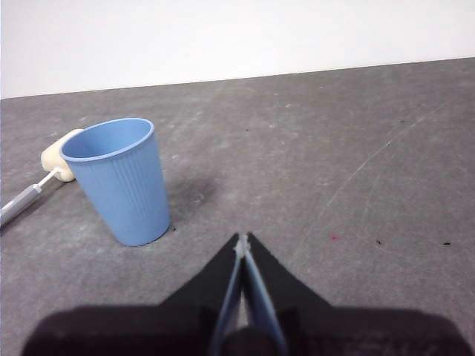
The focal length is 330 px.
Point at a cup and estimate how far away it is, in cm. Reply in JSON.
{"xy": [113, 159], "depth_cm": 24.3}
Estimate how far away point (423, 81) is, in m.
0.58
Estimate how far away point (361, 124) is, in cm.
47.8
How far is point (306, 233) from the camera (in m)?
0.31
